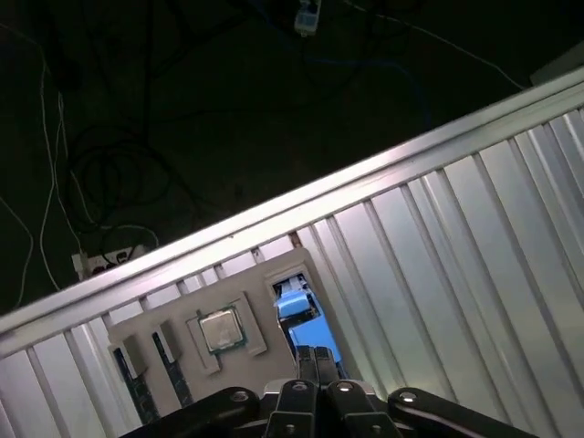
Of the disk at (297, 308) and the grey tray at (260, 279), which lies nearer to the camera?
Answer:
The disk
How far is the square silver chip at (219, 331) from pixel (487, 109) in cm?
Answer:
Around 34 centimetres
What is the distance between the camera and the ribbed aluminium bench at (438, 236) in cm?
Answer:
Around 36 centimetres
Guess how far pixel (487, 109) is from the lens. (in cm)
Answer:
Around 36 centimetres
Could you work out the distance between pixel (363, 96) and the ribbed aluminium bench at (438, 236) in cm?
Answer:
Around 96 centimetres
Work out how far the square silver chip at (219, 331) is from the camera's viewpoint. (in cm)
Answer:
Around 33 centimetres
